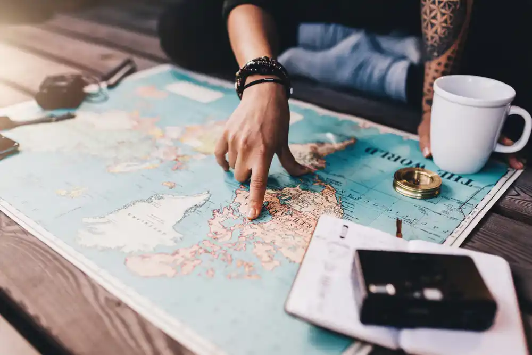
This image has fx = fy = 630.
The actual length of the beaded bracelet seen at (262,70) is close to 7 cm.
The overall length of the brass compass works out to 6 cm.
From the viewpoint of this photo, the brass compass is 76 cm away.
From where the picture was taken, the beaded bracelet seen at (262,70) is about 83 cm away.
